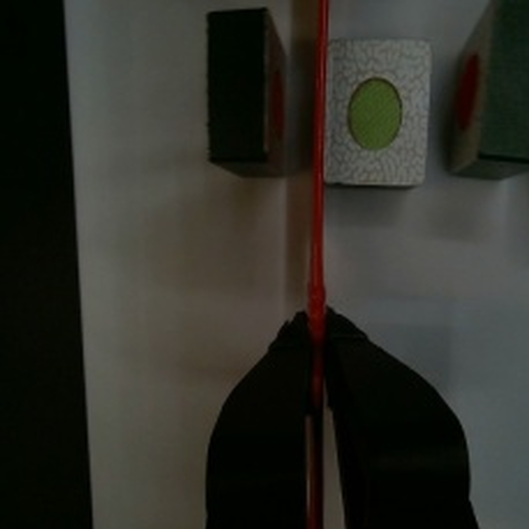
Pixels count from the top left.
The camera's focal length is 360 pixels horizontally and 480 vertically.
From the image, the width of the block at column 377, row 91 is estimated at 32 mm.
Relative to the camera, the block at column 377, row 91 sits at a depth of 116 mm.
